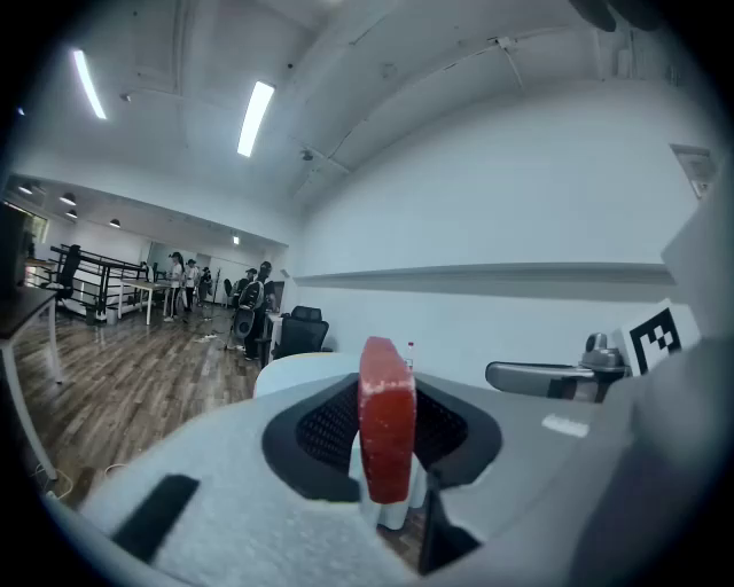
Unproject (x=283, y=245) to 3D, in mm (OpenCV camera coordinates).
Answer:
(-1786, -957, 3343)

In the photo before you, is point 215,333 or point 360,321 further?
point 215,333

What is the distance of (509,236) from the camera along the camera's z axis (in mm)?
774

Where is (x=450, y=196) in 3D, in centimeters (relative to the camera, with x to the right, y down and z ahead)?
(57.8, -68.2, 108.5)

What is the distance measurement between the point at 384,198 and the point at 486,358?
1.613m

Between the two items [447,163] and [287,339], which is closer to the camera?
[447,163]

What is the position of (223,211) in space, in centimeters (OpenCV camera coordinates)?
(-262.0, -143.8, 239.3)

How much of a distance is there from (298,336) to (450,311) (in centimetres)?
153.4

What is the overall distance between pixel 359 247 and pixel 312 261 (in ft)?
3.784

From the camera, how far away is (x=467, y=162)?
1003 mm

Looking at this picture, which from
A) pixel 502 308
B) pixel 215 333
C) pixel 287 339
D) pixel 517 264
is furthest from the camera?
pixel 215 333

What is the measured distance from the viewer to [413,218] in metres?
1.303

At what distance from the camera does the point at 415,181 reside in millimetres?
1352

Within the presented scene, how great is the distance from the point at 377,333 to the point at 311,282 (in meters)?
1.777

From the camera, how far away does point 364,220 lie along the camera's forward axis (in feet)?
5.887

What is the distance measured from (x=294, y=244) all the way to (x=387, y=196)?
2493mm

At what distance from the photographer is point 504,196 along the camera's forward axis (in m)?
0.806

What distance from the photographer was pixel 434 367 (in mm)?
1115

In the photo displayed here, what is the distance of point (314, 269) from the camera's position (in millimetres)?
2489

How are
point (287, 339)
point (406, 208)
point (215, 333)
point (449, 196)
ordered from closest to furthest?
point (449, 196), point (406, 208), point (287, 339), point (215, 333)

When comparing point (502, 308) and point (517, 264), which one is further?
point (502, 308)

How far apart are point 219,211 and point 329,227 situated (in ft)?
7.050

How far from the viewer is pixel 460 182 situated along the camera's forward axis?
1035 millimetres
